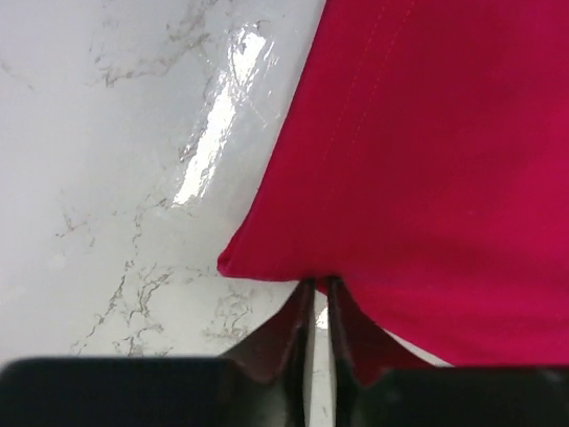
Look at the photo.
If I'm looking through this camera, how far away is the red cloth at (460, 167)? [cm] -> about 13.7cm
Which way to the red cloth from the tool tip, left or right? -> right
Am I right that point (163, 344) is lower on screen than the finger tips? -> yes
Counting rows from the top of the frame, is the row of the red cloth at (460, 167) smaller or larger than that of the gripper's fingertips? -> smaller
